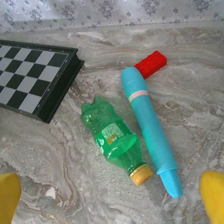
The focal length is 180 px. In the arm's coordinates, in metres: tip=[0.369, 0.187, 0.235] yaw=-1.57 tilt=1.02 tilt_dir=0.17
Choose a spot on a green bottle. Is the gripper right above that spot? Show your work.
Green bottle: pixel (112, 137)
Where the gripper would land: (150, 209)
Error right in the image ≈ -0.037 m
Error up in the image ≈ 0.091 m
Image right, in the arm's axes = (cos(yaw), sin(yaw)) = (cos(-1.57), sin(-1.57)) = (0.001, -1.000)
Image up, in the arm's axes = (-sin(yaw), cos(yaw)) = (1.000, 0.001)
Move = error right · image right + error up · image up = -0.037 · (0.001, -1.000) + 0.091 · (1.000, 0.001) = (0.091, 0.037) m
Target = tip + move = (0.369, 0.187) + (0.091, 0.037) = (0.460, 0.224) m
Distance to move = √(0.091² + 0.037²) = 0.098 m
Lined up (within 0.02 m)? 0.098 ≥ 0.02, so no
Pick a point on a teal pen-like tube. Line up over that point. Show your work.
Teal pen-like tube: pixel (147, 126)
Where the gripper would land: (150, 209)
Error right in the image ≈ 0.014 m
Error up in the image ≈ 0.117 m
Image right, in the arm's axes = (cos(yaw), sin(yaw)) = (cos(-1.57), sin(-1.57)) = (0.001, -1.000)
Image up, in the arm's axes = (-sin(yaw), cos(yaw)) = (1.000, 0.001)
Move = error right · image right + error up · image up = 0.014 · (0.001, -1.000) + 0.117 · (1.000, 0.001) = (0.117, -0.014) m
Target = tip + move = (0.369, 0.187) + (0.117, -0.014) = (0.486, 0.173) m
Distance to move = √(0.117² + (-0.014)²) = 0.118 m
Lined up before moving (within 0.02 m)? 0.118 ≥ 0.02, so no
